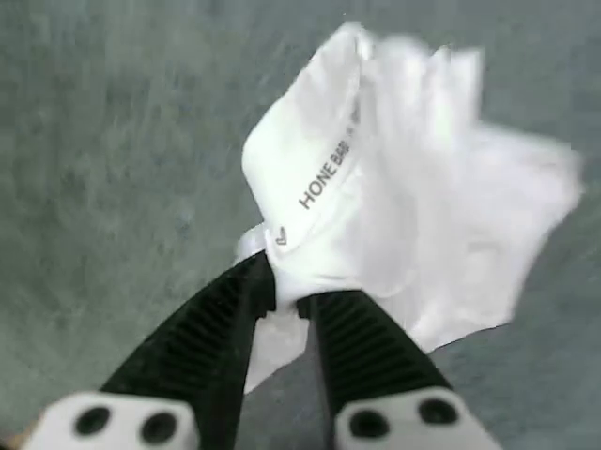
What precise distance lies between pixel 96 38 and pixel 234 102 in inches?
3.19

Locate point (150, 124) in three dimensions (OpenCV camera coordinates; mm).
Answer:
(-84, -55, 247)

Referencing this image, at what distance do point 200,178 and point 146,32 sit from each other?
0.085m

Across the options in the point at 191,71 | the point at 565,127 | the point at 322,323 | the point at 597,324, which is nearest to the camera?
the point at 322,323

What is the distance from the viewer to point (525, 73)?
0.854ft

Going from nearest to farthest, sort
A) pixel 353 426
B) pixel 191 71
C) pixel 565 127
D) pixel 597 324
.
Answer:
1. pixel 353 426
2. pixel 191 71
3. pixel 565 127
4. pixel 597 324

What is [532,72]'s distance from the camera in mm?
261

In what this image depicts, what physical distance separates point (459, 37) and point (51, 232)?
0.878 ft

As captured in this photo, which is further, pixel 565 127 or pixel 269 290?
pixel 565 127

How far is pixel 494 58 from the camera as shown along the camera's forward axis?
0.841ft

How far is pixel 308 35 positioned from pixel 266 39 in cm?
2.4

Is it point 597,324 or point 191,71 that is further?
point 597,324

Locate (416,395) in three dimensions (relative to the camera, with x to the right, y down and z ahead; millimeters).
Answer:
(22, 32, 79)

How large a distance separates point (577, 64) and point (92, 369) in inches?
14.16

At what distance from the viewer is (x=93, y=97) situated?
0.241m

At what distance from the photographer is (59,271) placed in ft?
0.853

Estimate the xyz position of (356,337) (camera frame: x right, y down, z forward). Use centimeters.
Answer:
(1.4, 2.8, 9.9)

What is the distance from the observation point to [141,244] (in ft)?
0.856

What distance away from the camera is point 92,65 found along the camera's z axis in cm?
23.7

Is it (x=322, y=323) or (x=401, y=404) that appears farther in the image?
(x=322, y=323)

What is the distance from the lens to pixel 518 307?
0.295 m

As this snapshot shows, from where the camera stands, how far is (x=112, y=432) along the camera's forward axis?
0.071 meters

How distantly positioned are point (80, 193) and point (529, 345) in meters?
0.314
